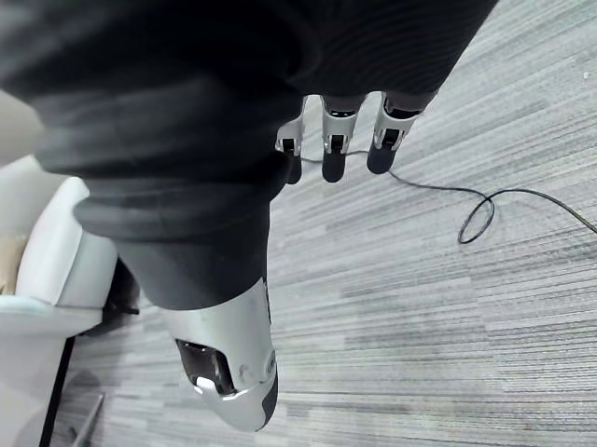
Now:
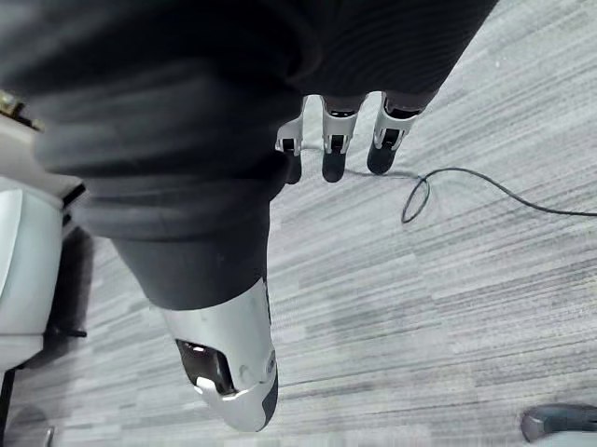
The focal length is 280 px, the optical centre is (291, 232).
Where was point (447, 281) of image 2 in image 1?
[504, 313]
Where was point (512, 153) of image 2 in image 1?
[595, 177]
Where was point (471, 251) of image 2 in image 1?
[536, 283]
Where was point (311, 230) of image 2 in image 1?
[357, 240]
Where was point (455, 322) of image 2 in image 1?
[509, 358]
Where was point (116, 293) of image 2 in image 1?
hidden
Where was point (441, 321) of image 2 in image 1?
[493, 355]
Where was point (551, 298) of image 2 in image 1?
out of view
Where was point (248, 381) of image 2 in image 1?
on the gripper
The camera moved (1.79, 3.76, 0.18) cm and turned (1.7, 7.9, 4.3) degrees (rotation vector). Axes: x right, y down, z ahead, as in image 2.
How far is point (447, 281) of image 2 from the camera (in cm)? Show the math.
In image 1: (504, 313)
Lens distortion: small
Corrected for the turn = (504, 313) rotated by (-1.7, -7.9, -4.3) degrees = (455, 301)
Parallax in y = 301 - 281 = 20 px
Pixels from centre = 301 - 232 = 69 px
Depth = (focal length × move down - pixels from centre × move ahead) / parallax = (280 × 3.76 - 69 × 0.18) / 20 = (1052.8 - 12.42) / 20 = 1040.38 / 20 = 52.0 cm
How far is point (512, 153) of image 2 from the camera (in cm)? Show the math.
In image 1: (595, 177)
Lens distortion: too large to triangulate
Estimated depth ≈ 53.2 cm
